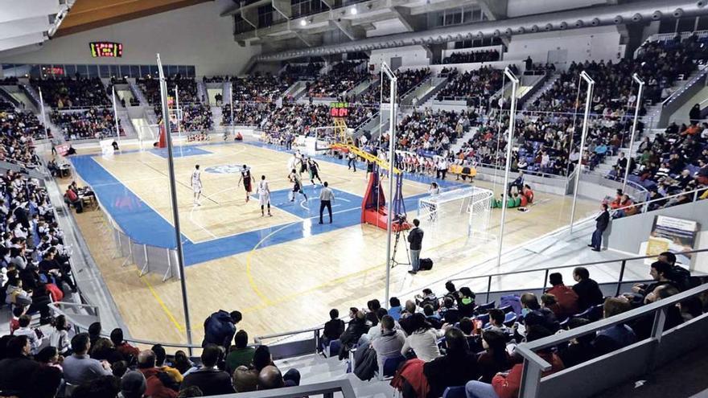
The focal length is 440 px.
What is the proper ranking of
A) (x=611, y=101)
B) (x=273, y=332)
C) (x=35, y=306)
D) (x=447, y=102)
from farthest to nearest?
(x=447, y=102), (x=611, y=101), (x=273, y=332), (x=35, y=306)

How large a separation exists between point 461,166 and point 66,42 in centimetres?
4469

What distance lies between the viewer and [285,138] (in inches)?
1534

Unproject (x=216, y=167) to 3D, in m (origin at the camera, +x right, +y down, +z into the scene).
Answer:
(-9.07, -2.06, 28.84)

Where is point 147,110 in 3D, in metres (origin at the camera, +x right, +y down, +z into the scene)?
(-22.79, -9.77, 48.47)

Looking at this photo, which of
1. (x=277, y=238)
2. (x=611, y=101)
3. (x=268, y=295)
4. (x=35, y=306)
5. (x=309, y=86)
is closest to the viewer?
(x=35, y=306)

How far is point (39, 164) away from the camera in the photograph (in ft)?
86.1

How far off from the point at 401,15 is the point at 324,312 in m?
29.9

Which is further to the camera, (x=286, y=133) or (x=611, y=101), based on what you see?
(x=286, y=133)

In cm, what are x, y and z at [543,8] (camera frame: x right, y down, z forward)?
(1240, -1248, 2872)

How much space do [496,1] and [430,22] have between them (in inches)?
316

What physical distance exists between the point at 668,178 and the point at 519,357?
1419cm

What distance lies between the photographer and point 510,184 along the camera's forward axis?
20062mm

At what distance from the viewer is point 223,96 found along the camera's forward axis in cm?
5503

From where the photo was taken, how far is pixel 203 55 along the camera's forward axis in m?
55.5

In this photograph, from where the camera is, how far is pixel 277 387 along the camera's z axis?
4.03 meters

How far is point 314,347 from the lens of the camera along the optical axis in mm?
8484

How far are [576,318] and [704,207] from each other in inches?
333

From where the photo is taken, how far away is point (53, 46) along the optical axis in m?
46.0

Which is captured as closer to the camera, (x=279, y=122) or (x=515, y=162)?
(x=515, y=162)

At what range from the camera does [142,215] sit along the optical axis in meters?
18.1

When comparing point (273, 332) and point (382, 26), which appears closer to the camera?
point (273, 332)

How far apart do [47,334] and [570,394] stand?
24.4 feet
